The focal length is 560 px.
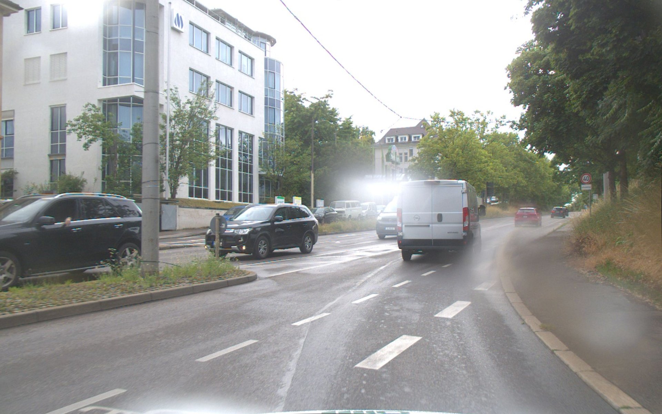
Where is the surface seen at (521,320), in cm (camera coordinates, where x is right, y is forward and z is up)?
(261, 786, -157)

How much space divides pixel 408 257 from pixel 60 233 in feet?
29.1

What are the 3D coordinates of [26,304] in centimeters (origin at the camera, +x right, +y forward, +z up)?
(-430, 772, -133)

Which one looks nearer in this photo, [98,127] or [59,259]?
[59,259]

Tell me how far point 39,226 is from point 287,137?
1767 inches

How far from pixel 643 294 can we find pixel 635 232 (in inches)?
114

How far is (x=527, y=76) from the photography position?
24.7 metres

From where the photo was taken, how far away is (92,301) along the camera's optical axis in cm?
826

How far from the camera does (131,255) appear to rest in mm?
12544

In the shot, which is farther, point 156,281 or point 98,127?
point 98,127

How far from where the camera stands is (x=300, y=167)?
53627 millimetres

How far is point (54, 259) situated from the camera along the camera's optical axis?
10.7 meters

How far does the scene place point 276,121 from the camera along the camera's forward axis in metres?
55.7

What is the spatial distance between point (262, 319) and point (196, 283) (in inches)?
113

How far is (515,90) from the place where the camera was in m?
24.1

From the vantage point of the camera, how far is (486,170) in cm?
5616

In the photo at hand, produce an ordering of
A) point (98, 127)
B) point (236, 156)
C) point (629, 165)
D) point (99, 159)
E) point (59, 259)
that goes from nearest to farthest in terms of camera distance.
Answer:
point (59, 259)
point (629, 165)
point (98, 127)
point (99, 159)
point (236, 156)

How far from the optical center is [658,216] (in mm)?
10972

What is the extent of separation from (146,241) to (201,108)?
2716 centimetres

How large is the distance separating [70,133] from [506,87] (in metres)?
28.8

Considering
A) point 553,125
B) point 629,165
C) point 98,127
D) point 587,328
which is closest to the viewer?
point 587,328

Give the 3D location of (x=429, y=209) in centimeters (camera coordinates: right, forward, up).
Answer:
(250, 1495, -16)

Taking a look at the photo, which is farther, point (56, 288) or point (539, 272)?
point (539, 272)
